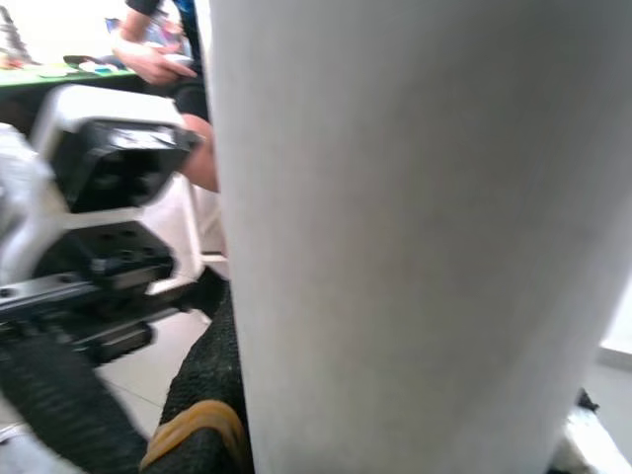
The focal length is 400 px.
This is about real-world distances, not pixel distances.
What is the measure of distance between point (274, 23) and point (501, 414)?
0.219 ft

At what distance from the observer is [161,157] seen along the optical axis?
146 millimetres

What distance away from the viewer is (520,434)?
0.215 feet

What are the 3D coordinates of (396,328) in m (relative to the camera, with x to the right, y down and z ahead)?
(0.011, 0.014, 0.057)

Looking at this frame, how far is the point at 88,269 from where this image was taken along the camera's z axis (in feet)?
0.512

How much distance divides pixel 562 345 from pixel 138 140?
0.137m

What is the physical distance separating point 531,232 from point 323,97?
0.033 metres

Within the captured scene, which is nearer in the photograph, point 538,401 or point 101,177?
point 538,401

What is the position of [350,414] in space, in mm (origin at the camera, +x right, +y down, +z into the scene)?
(5, 29, 63)

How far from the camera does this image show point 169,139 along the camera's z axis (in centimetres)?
14.7

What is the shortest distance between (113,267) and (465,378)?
14.4 centimetres

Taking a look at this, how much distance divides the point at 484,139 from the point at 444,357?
3.1 cm

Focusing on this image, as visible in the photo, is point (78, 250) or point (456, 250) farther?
point (78, 250)

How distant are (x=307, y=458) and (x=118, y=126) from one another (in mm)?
125

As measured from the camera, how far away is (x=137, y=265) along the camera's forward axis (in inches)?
6.43

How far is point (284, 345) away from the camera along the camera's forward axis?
0.207 feet

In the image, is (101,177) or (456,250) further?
(101,177)

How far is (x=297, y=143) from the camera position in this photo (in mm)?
54

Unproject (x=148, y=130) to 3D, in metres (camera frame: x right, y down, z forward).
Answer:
(-0.062, -0.037, 0.145)

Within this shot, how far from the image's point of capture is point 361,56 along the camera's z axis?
49 millimetres

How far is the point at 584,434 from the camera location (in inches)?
2.88
